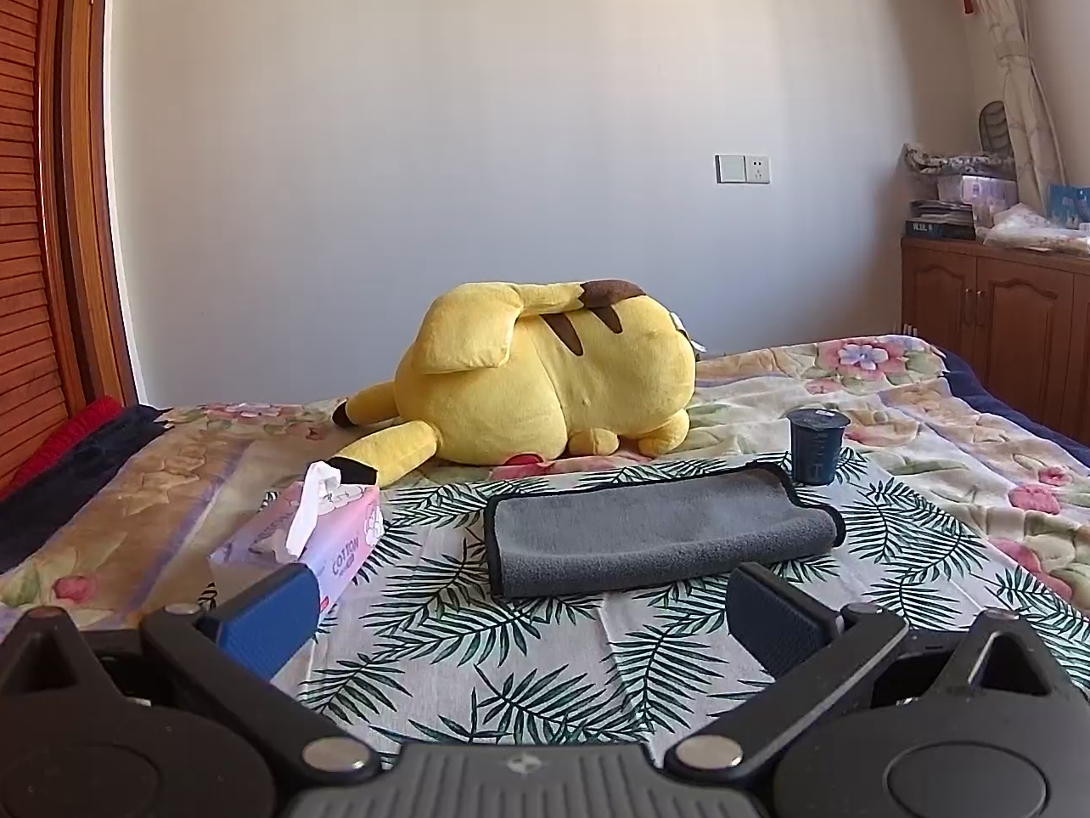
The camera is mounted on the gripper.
For this image, determine the depth of the small dark blue cup.
Answer:
0.56 metres
How far is it from the tissue box at (318,540) over to the palm-leaf cloth at (522,651)?
Answer:
0.16 metres
From this vantage point, how far off is the palm-leaf cloth?
Answer:
0.38 metres
Longest visible extent of the yellow plush toy?
Answer:
0.36 metres
Which sits closer to the camera, the yellow plush toy or the tissue box, in this frame?
Answer:
The tissue box
Judging by the image, how wide do you think the yellow plush toy is?
Answer:
0.20 metres
From the small dark blue cup at (817,444), how far is the yellow plush toy at (547,379)?
Answer:
0.31 metres
